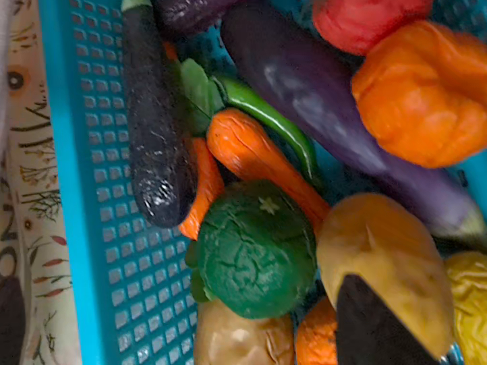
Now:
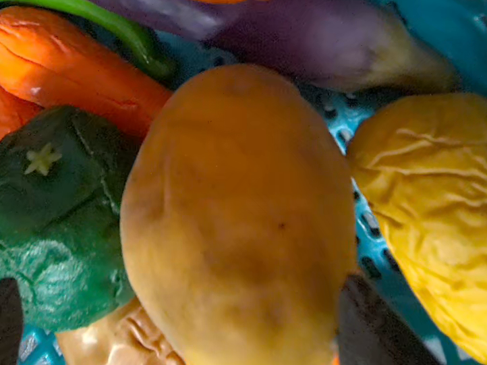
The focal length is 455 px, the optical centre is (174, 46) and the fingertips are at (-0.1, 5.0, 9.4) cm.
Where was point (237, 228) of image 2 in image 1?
[411, 269]
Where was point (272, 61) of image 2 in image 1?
[403, 201]
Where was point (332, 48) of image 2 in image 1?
[443, 207]
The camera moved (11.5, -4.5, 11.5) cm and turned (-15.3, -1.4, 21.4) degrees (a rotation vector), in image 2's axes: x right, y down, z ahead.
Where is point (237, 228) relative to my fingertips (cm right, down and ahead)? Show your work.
Match in image 1: (411, 269)
Lens distortion: small
Corrected for the turn = (411, 269) rotated by (15.3, 1.4, -21.4) degrees = (450, 42)
Disparity in x = 450 − 237 = 213 px
Pixels from centre = 450 − 174 = 276 px
Depth = (focal length × move right − pixels from centre × move ahead) ÷ disparity = (455 × 11.5 − 276 × 11.5) ÷ 213 = (5232.5 − 3174) ÷ 213 = 2058.5 ÷ 213 = 9.7 cm
Right of the camera ≈ 1.3 cm
Down from the camera ≈ 3.6 cm
Offset = (right, down, depth) − fingertips = (1.3, 3.6, 9.7) − (-0.1, 5.0, 9.4) = (1.4, -1.4, 0.3) cm
Between the fingers? maybe
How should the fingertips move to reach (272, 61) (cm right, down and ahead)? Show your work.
Match in image 1: (403, 201)
Lens distortion: small
Corrected for the turn = (403, 201) rotated by (15.3, 1.4, -21.4) degrees = (428, -15)
Disparity in x = 428 − 272 = 156 px
Pixels from centre = 428 − 174 = 254 px
Depth = (focal length × move right − pixels from centre × move ahead) ÷ disparity = (455 × 11.5 − 254 × 11.5) ÷ 156 = (5232.5 − 2921) ÷ 156 = 2311.5 ÷ 156 = 14.8 cm
Right of the camera = (x − centre x) × depth ÷ focal length = (272 − 174) × 14.8 ÷ 455 = 3.2 cm
Down from the camera = (y − centre y) × depth ÷ focal length = (61 − 46) × 14.8 ÷ 455 = 0.5 cm
Offset = (right, down, depth) − fingertips = (3.2, 0.5, 14.8) − (-0.1, 5.0, 9.4) = (3.3, -4.5, 5.4) cm
Between the fingers? no
